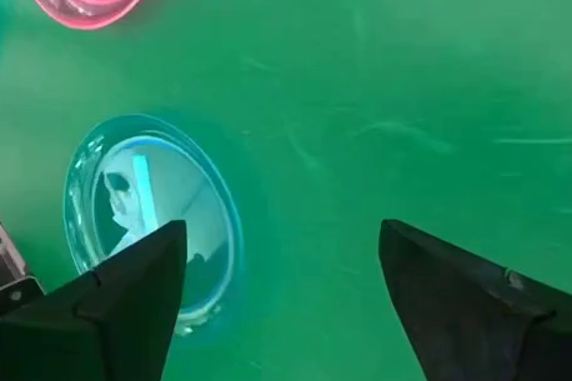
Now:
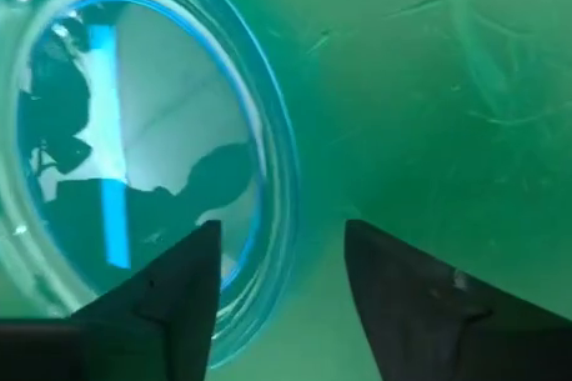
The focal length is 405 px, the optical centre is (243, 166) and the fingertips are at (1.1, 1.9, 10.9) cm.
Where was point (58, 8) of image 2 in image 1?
[116, 151]
